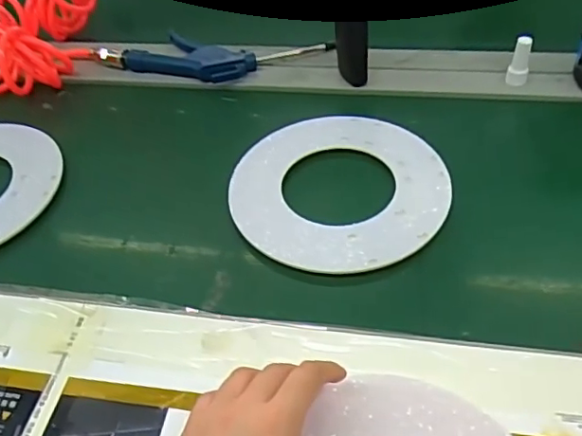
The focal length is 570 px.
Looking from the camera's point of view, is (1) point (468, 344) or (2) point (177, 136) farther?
(2) point (177, 136)

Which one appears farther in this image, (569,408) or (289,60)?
(289,60)

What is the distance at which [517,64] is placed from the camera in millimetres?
592

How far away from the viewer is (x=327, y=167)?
0.547 m

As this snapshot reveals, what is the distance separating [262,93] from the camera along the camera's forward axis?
0.632 metres

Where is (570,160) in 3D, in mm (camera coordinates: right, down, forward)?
(304, -63, 624)

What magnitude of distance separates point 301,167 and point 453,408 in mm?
264

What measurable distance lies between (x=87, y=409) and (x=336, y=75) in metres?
0.422

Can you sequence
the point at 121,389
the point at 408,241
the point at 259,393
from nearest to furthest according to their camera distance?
the point at 259,393, the point at 121,389, the point at 408,241

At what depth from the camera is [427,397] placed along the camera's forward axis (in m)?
0.365

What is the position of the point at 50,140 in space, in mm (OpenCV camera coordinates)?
(-245, -79, 583)

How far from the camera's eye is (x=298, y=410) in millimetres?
301

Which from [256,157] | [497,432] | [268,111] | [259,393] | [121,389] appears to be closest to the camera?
[259,393]

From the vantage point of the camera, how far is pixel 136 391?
1.291 ft

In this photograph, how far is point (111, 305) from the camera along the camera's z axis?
44.3cm

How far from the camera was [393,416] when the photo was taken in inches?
14.07

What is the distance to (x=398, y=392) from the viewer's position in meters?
0.369

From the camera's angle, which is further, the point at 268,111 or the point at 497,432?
the point at 268,111

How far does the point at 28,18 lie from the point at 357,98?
40.8 cm

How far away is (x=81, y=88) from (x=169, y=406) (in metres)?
0.418

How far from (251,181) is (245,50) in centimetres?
21.7

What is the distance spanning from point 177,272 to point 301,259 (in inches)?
4.14

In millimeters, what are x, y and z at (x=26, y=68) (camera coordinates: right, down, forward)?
(-288, -163, 623)
